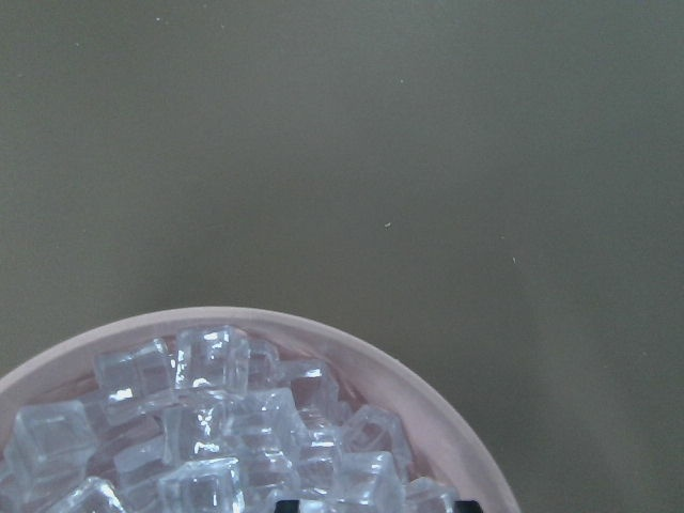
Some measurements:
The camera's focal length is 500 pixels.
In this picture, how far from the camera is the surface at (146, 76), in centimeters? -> ~26.0 cm
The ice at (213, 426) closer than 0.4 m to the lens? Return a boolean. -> true
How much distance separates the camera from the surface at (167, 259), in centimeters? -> ~25.1 cm
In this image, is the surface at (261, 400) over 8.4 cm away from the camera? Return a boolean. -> true
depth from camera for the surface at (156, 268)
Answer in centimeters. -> ~25.0 cm
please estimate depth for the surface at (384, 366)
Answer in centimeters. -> ~15.8 cm
